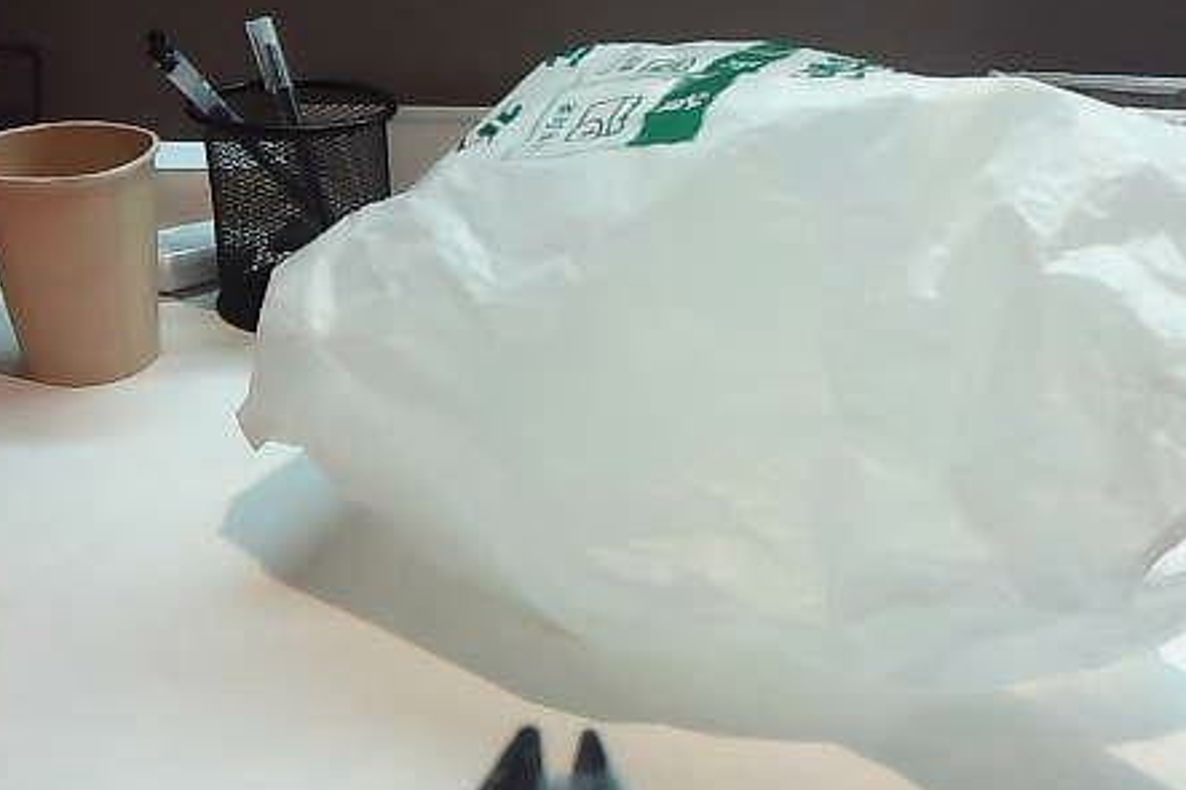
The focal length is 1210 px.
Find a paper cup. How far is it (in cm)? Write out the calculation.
Location: (68, 247)
Edges: (58, 124), (58, 384)
Size in pixels = 384 − 124 = 260 px
Actual size ≈ 11.0 cm
Distance from the camera = focal length × actual size ÷ size in pixels = 1210 × 11.0 ÷ 260 = 51.2 cm
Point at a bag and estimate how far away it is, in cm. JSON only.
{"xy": [866, 370], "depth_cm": 31.4}
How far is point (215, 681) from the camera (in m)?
0.349
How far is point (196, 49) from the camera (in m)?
0.711
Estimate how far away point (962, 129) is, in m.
0.314
